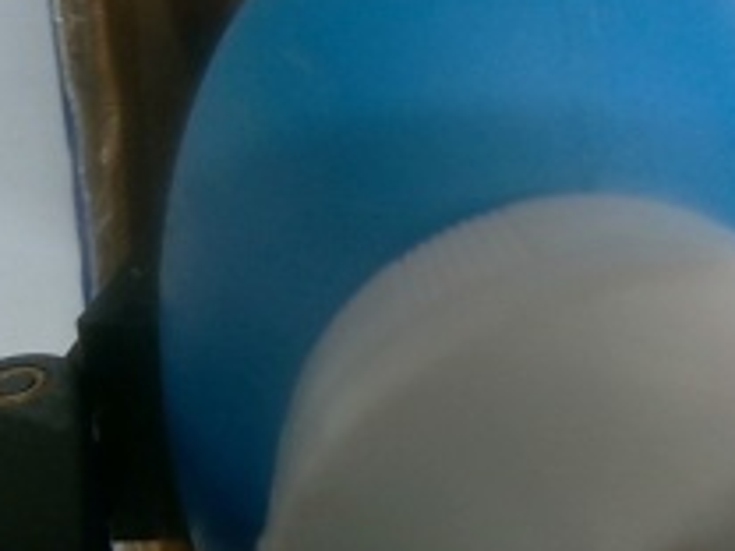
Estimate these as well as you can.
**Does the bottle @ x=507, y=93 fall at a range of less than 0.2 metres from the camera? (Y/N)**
Y

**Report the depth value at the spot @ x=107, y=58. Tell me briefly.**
The depth of the spot @ x=107, y=58 is 0.102 metres.

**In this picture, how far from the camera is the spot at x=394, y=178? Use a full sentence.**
Relative to the camera, the spot at x=394, y=178 sits at a depth of 0.080 metres.

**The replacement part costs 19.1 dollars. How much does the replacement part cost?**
The replacement part costs 19.1 dollars.

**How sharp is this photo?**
Blurry and soft

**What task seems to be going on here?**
The gripper seems to be reaching for or holding an item right in front of the camera.

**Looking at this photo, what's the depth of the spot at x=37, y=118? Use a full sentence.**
Seen from the camera, the spot at x=37, y=118 lies at a depth of 0.271 metres.

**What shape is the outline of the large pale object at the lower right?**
Rounded, like part of a circle

